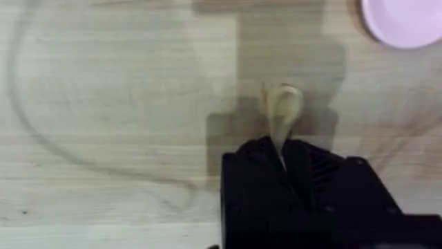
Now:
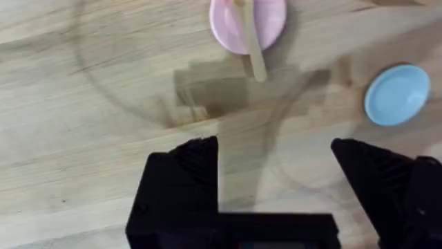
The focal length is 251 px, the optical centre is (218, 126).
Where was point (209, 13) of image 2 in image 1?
out of view
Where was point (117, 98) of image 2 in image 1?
[163, 68]
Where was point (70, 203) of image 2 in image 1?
[34, 216]
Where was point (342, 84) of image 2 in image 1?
out of view
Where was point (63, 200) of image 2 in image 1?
[24, 211]
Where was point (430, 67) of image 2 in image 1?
out of view
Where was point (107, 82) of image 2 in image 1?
[156, 37]
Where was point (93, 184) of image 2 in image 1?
[81, 195]
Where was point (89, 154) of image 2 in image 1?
[88, 148]
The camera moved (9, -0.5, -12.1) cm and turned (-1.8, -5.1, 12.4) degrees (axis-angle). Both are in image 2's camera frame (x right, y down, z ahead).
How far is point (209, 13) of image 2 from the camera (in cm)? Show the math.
In image 1: out of view, so can't triangulate
Depth by eye ≈ 25.7 cm
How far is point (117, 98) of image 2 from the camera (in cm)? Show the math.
In image 1: (163, 68)
Lens distortion: small
Corrected for the turn = (163, 68) rotated by (1.8, 5.1, -12.4) degrees = (174, 71)
Disparity in x = 174 - 117 = 57 px
Pixels from centre = 174 - 218 = -44 px
Depth = (focal length · move right - pixels from centre · move ahead) / disparity = (251 · 9 - (-44) · (-12.1)) / 57 = (2259 - 532.4) / 57 = 1726.6 / 57 = 30.3 cm
